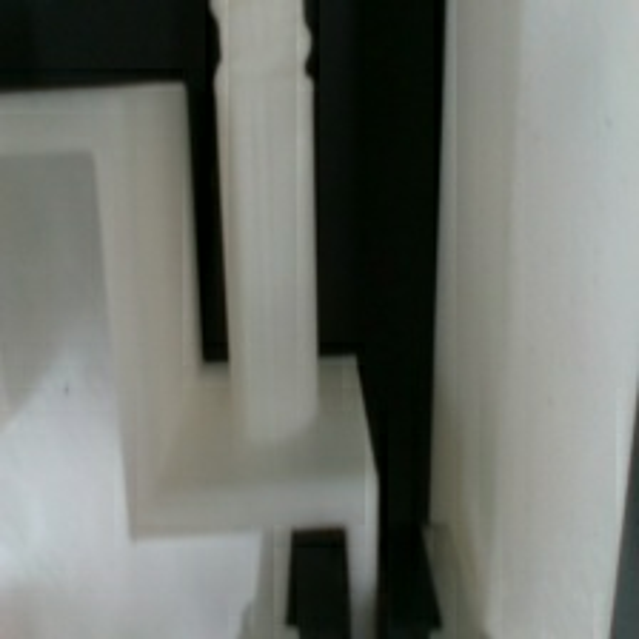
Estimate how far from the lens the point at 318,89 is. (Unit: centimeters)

around 7.5 cm

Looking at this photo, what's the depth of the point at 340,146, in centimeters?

around 7.7 cm

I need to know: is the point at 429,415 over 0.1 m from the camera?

no

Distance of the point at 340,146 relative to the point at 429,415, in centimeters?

around 3.3 cm

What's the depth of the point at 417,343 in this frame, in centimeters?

around 8.3 cm

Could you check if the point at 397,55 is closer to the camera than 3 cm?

no

